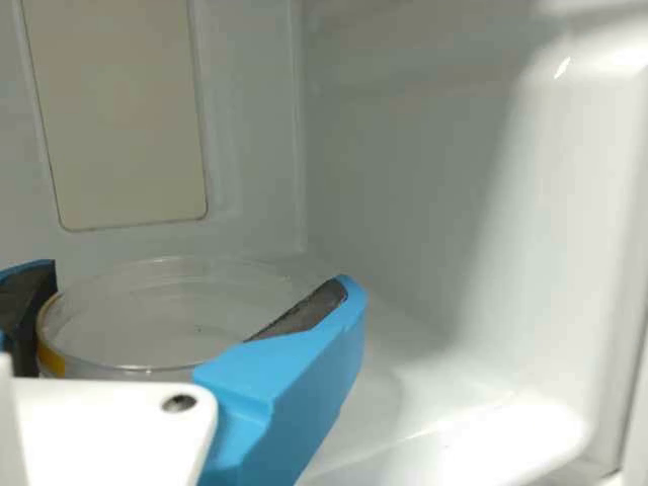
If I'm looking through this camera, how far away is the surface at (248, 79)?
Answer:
Roughly 12.6in
